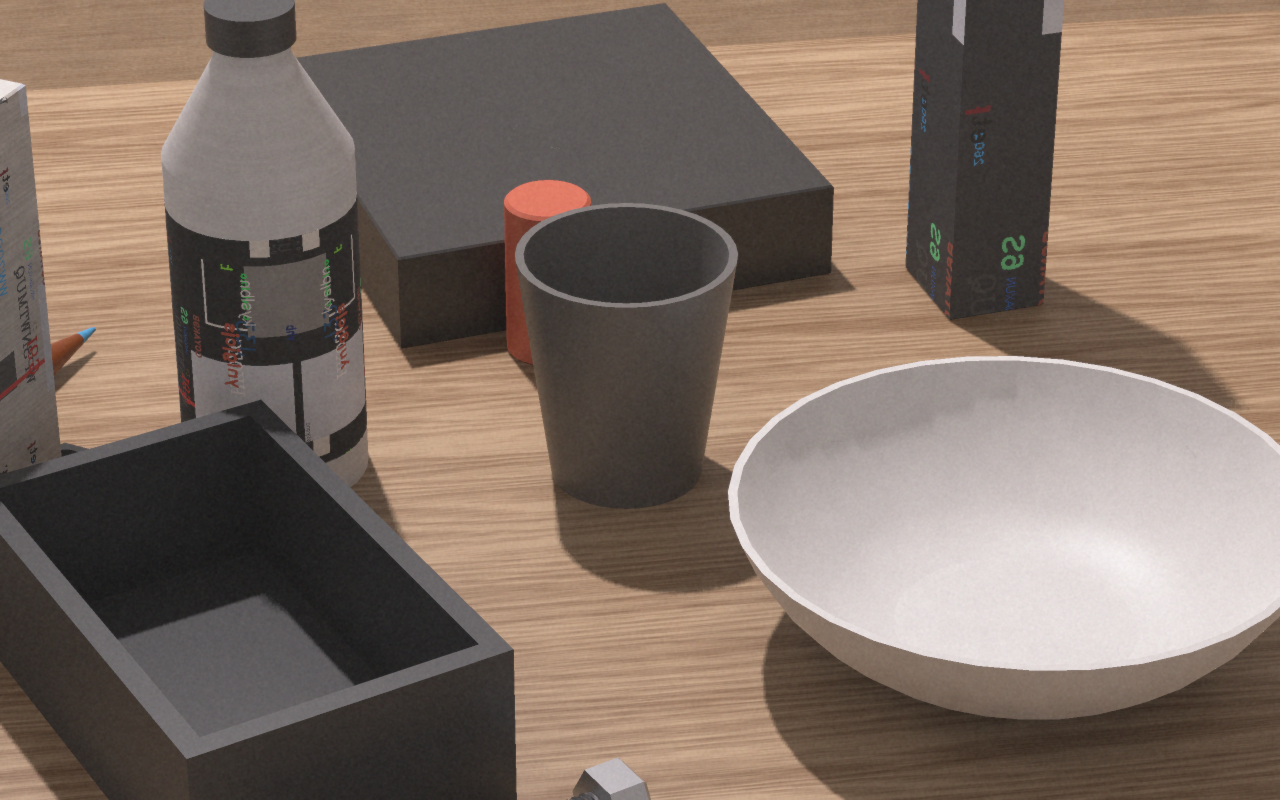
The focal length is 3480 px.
Q: Could you check if the box at (557, 123) is closer to the camera than 2400 mm?
A: Yes
Q: Please give distance of the bowl at (1016, 532) from the cup at (626, 356). Answer in mm.
A: 147 mm
Q: Find the distance between the cup at (626, 356) and the camera. Answer in mm.
A: 1173 mm
Q: Say how far the bottle at (266, 239) is from the box at (557, 123). Answer in mm.
A: 254 mm
Q: In this picture, how far from the camera is the bottle at (266, 239) (mm)?
A: 1159 mm
Q: please estimate depth for the point at (1081, 703)
Answer in mm.
A: 1058 mm
